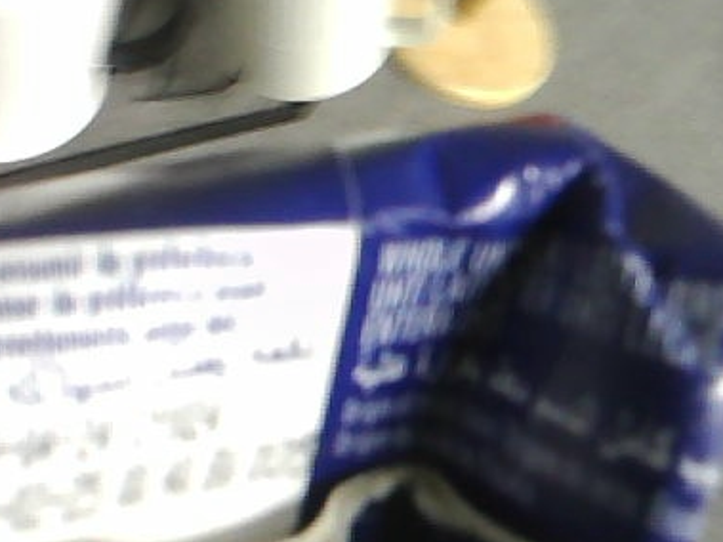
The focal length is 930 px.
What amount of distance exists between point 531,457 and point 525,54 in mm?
578

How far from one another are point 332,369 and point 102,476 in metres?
0.018

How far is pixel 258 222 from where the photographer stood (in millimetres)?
61

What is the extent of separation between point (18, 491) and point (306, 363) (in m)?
0.021

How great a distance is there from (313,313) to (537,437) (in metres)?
0.020

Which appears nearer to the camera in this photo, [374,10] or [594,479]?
[594,479]

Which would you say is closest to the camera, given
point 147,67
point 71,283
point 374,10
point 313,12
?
point 71,283

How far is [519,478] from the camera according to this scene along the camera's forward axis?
0.241 ft

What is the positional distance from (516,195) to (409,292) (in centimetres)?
1.1

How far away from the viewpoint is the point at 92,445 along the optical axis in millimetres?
62

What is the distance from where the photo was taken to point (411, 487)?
0.260 ft

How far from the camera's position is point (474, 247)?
0.071m

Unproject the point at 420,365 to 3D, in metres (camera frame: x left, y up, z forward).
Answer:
(-0.005, -0.007, 0.075)

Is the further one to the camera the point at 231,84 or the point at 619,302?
the point at 231,84

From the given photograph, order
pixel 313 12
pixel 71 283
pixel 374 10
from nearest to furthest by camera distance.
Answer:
1. pixel 71 283
2. pixel 313 12
3. pixel 374 10

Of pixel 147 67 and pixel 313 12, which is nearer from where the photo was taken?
pixel 313 12

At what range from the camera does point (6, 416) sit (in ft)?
0.190

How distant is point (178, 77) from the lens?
52.1 cm

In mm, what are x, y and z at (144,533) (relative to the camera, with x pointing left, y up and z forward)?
(16, -19, 68)

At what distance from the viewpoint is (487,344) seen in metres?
0.075

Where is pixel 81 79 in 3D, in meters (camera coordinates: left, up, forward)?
(0.115, 0.079, 0.374)

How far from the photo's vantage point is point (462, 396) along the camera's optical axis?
77 millimetres
